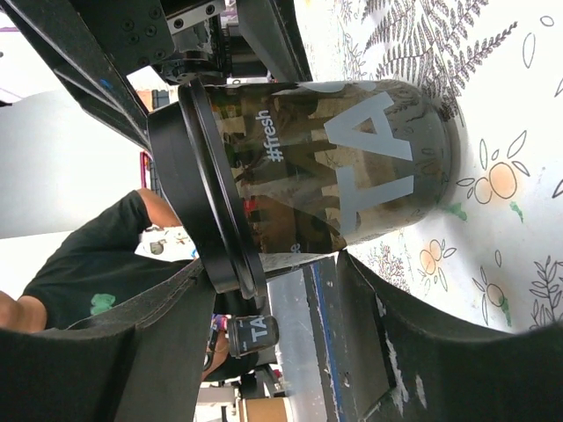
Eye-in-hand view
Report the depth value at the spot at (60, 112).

2.674 m.

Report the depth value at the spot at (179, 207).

0.107 m.

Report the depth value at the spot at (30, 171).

2.514 m.

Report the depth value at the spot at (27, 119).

2.605 m.

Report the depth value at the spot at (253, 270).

0.109 m.

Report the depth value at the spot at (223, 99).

0.111 m.

